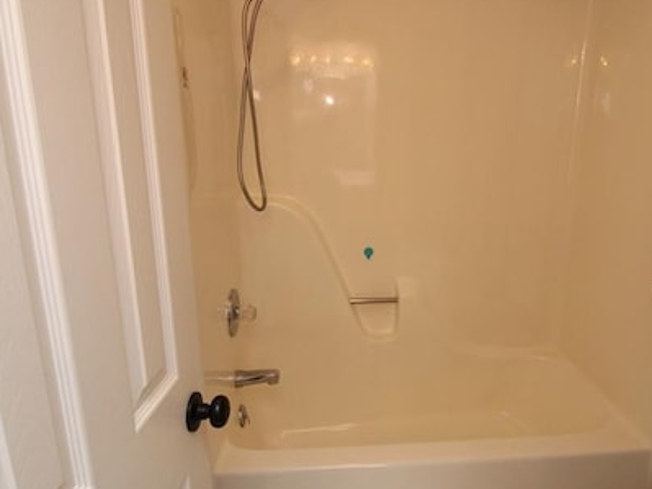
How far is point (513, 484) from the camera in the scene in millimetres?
1362

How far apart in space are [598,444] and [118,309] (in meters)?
1.48

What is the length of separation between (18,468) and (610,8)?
2.10 meters

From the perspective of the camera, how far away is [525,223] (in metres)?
1.96

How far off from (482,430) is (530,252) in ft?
2.65

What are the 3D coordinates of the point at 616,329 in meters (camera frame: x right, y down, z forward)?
(1.05, 0.31, 1.58)

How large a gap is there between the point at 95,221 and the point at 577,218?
189 centimetres

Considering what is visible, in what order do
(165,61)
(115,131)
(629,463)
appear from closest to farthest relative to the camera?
(115,131) < (165,61) < (629,463)

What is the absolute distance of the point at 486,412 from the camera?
202cm

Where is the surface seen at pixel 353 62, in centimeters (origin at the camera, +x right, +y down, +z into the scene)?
(12, -70, 186)

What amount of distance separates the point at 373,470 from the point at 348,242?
3.08 feet

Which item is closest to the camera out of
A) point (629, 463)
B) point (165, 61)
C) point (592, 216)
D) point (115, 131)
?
point (115, 131)

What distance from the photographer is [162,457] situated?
27.4 inches

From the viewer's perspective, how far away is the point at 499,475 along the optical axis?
1.35 meters

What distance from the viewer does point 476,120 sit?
6.19 feet

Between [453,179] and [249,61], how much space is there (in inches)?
35.6

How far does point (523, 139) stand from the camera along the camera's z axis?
1.89 m

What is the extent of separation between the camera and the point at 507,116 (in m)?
1.88

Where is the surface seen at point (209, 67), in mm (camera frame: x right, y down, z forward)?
(-359, -558, 1580)

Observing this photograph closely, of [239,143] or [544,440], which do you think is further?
[239,143]

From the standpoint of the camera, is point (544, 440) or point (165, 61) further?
point (544, 440)

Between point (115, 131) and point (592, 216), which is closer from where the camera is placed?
point (115, 131)

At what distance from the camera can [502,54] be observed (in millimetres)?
1835
